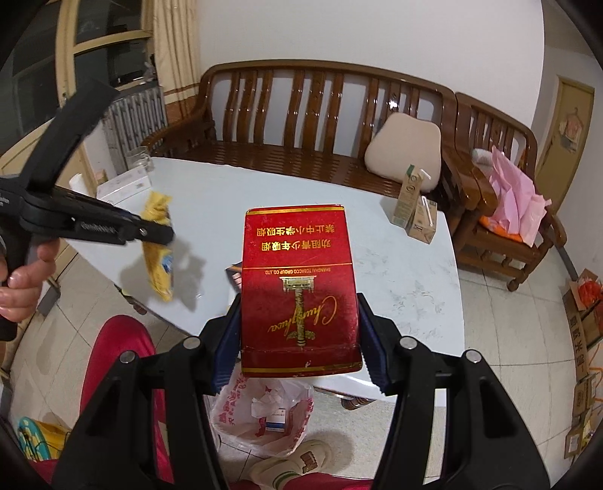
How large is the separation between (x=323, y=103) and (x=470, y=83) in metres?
0.956

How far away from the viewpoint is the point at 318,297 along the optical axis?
0.102 m

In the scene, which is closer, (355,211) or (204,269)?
(204,269)

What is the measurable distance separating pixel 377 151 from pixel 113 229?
46.74 inches

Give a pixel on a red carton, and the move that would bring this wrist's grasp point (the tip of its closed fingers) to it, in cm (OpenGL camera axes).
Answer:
(298, 287), offset (-0.3, 1.6, 2.5)

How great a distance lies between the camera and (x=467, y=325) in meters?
0.823

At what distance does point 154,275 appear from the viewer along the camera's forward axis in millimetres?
188

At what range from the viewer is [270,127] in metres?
1.415

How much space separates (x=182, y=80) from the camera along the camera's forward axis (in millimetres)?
1094

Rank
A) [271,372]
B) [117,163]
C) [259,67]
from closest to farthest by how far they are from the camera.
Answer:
1. [271,372]
2. [117,163]
3. [259,67]

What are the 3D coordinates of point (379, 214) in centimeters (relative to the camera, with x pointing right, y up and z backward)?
(18.0, 6.4, -51.5)

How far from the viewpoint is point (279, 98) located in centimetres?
129.1

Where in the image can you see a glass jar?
(138, 162)

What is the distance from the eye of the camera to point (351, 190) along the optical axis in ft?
1.914

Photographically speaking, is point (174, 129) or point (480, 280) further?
point (174, 129)

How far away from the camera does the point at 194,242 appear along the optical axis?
1.399ft

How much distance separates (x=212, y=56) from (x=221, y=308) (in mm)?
1735

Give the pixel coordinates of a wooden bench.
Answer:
(302, 124)

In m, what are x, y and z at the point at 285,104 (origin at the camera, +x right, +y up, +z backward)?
(-0.105, 0.888, -1.305)

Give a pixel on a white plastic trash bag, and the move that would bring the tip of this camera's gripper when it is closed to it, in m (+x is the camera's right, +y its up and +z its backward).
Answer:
(264,411), offset (-0.118, -0.494, -0.451)

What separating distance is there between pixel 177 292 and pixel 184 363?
0.332 metres
